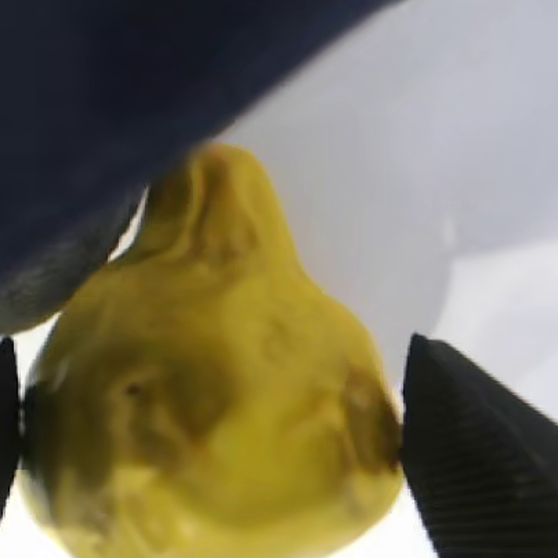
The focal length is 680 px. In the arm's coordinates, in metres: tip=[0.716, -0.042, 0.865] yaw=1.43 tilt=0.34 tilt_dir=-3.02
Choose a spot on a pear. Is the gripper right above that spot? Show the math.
Pear: at (213, 464)
Spot straight below the gripper: (209, 387)
Gap right in the image ~ 0.002 m
Gap up in the image ~ -0.008 m
Image right, in the arm's axes = (cos(yaw), sin(yaw)) = (cos(1.43), sin(1.43)) = (0.140, 0.990)
Image up, in the arm's axes = (-sin(yaw), cos(yaw)) = (-0.990, 0.140)
Move = gap right * image right + gap up * image up = 0.002 * (0.140, 0.990) + (-0.008) * (-0.990, 0.140) = (0.008, 0.001) m
Target = tip + move = (0.716, -0.042) + (0.008, 0.001) = (0.724, -0.041) m
Distance to move = sqrt(0.008**2 + 0.001**2) = 0.008 m
Lined up (within 0.02 m)? 0.008 < 0.02, so yes
